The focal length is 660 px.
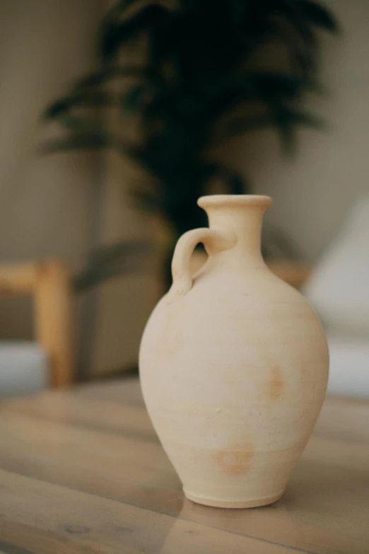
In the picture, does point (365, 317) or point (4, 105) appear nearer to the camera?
point (365, 317)

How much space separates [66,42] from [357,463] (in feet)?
7.82

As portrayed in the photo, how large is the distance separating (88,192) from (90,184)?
0.12ft

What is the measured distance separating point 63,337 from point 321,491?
113 centimetres

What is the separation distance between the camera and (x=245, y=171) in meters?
2.86

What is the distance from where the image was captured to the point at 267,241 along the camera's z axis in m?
2.69

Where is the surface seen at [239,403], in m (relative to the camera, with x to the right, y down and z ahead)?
(0.05, 0.11, 0.55)

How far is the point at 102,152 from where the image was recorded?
2.84 metres

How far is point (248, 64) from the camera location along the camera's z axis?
9.23ft

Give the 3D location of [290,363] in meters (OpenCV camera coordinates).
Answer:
(0.09, 0.07, 0.55)

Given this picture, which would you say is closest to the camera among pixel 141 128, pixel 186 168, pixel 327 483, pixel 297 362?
pixel 297 362

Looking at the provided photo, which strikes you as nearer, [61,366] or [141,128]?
[61,366]

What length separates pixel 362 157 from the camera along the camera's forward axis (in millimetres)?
2498

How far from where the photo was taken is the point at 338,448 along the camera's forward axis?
79 cm

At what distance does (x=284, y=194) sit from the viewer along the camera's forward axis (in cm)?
273

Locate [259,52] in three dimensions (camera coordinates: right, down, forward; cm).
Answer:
(32, -95, 279)

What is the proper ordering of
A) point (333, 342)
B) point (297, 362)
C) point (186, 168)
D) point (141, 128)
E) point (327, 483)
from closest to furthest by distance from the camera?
point (297, 362)
point (327, 483)
point (333, 342)
point (186, 168)
point (141, 128)

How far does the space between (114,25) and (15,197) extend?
744mm

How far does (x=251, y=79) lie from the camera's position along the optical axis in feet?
7.58

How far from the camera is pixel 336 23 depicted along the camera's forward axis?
2.49m

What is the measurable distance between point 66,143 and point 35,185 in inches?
10.1

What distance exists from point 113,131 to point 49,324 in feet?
4.71
